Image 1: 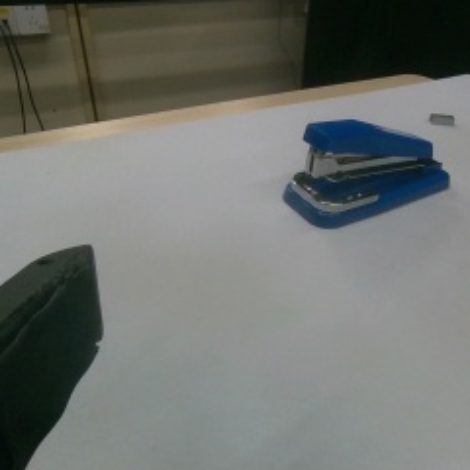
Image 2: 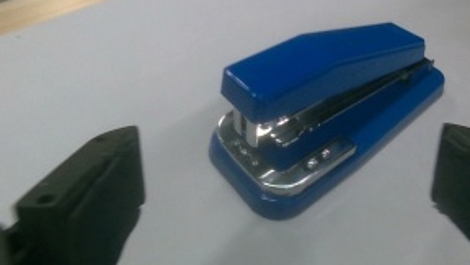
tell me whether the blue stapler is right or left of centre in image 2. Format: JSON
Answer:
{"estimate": "right"}
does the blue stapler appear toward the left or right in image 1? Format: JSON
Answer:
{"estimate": "right"}
